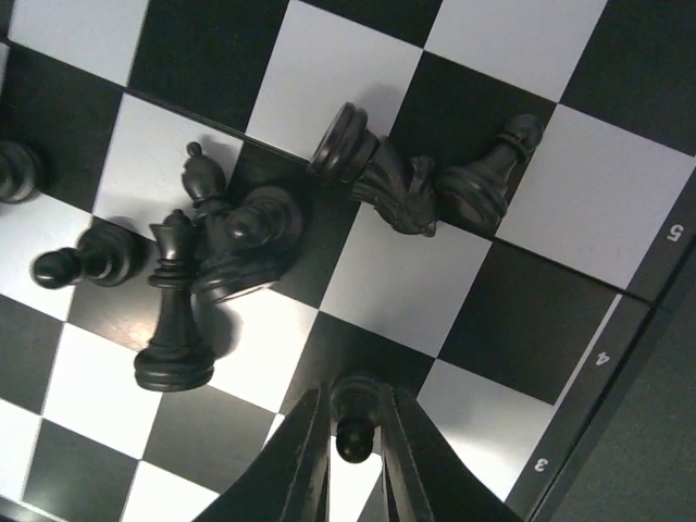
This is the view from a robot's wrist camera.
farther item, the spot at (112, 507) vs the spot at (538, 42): spot at (112, 507)
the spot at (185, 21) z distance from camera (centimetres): 9.7
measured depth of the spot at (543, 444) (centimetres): 10.7
